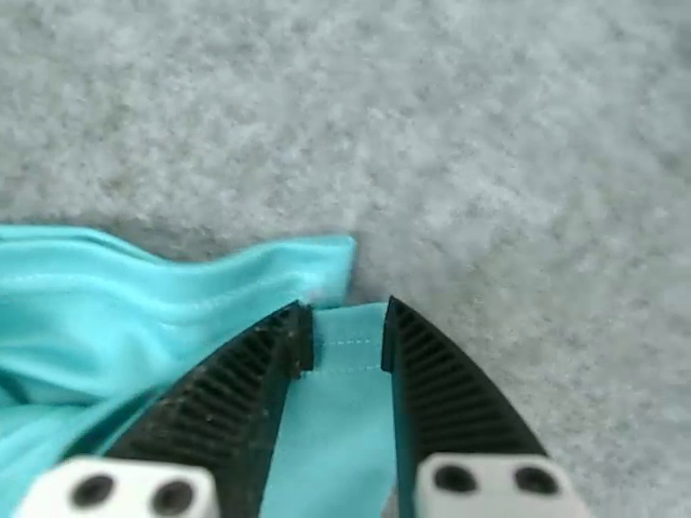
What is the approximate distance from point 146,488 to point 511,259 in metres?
0.099

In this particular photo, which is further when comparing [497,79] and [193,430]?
[497,79]

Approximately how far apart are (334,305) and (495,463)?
58 millimetres

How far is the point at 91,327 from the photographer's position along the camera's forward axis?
0.118m

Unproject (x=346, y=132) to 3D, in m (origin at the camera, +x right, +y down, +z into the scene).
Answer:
(0.002, -0.028, 0.114)

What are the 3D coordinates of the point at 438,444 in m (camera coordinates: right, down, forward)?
(0.017, 0.033, 0.084)

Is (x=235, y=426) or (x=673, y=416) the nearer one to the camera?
(x=235, y=426)

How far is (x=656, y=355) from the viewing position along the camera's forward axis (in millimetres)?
146

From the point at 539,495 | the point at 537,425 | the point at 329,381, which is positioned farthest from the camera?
the point at 537,425

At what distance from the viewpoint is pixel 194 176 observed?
0.378 feet

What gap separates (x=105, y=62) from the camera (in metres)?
0.105

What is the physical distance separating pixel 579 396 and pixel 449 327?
4.9 cm

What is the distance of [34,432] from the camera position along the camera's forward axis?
0.117 m

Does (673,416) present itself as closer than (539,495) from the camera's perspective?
No

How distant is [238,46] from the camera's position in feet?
0.347

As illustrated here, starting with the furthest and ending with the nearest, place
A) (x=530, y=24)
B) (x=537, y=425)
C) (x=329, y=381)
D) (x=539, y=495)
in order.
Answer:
(x=537, y=425) → (x=329, y=381) → (x=530, y=24) → (x=539, y=495)

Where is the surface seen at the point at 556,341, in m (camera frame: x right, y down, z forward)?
(0.062, 0.026, 0.141)

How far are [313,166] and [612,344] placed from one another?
0.333 feet

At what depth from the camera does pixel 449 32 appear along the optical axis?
4.26 inches

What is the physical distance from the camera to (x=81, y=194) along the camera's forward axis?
115 mm

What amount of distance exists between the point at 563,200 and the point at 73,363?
0.419 feet

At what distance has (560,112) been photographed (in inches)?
4.60

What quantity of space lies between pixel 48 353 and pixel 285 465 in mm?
67
